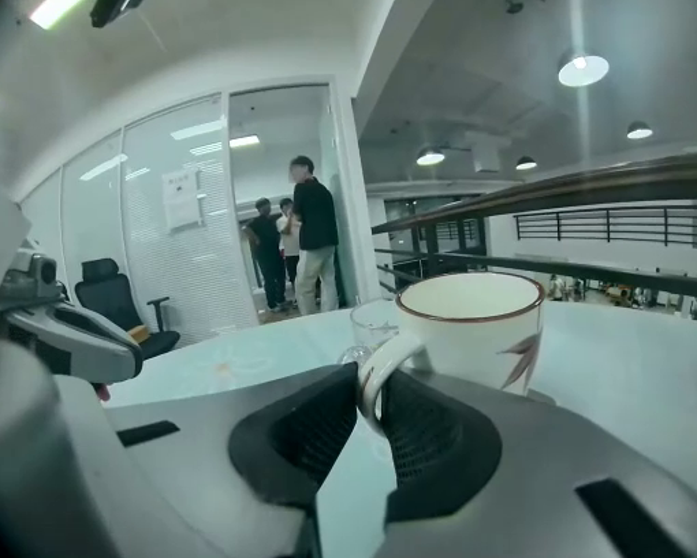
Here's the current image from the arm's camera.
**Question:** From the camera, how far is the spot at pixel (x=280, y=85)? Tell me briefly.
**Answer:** The camera is 1.30 m from the spot at pixel (x=280, y=85).

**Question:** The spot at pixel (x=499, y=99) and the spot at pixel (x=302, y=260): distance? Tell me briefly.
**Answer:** Best guess: 4.26 m.

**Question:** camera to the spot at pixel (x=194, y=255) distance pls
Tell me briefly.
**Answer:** Looks like 1.46 m.

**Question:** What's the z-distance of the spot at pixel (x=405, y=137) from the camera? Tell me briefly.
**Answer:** Depth: 3.68 m.

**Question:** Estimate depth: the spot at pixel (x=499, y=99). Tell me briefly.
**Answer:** 2.31 m, roughly.

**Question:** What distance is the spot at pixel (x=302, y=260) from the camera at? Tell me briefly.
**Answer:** I'd estimate 2.00 m.

